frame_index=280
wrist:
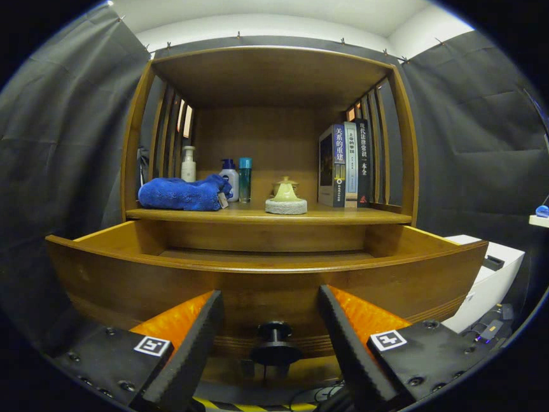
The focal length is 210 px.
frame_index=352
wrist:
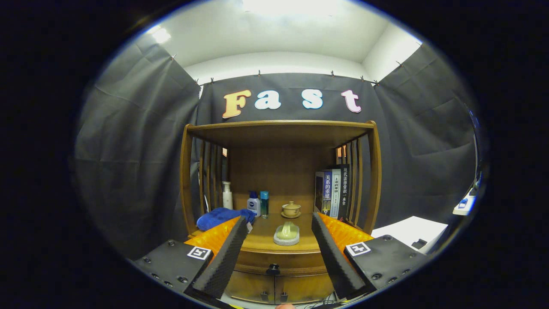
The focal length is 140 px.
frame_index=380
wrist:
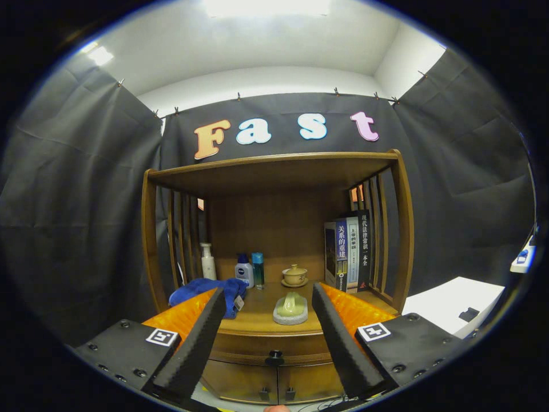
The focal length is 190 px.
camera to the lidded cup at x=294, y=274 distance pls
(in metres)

0.566m

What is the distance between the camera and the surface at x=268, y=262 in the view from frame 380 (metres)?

0.669m

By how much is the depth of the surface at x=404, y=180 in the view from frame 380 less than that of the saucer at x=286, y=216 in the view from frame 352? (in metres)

0.272m

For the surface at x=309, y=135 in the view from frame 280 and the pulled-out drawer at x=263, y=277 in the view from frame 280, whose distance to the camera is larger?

the surface at x=309, y=135 in the view from frame 280

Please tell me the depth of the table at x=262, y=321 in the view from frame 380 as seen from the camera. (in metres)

0.353m

